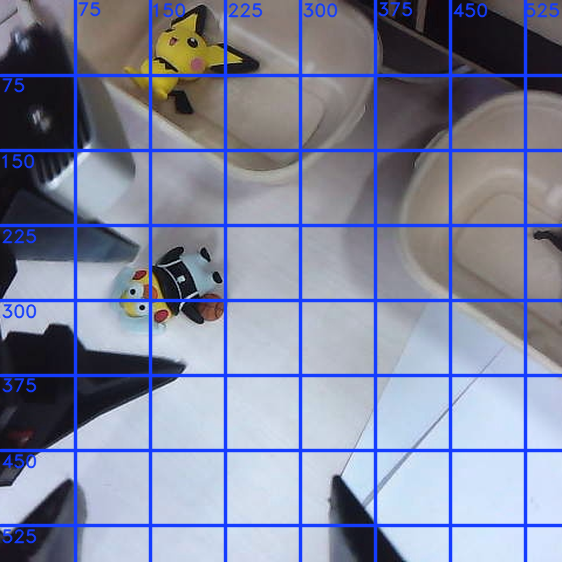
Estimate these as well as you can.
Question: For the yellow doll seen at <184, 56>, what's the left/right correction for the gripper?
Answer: Left 1.8 in.

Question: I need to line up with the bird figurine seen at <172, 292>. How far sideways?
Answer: Left 1.6 in.

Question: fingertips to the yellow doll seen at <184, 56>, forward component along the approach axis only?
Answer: 11.9 in.

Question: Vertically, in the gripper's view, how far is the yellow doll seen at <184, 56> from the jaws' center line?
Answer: Up 1.0 in.

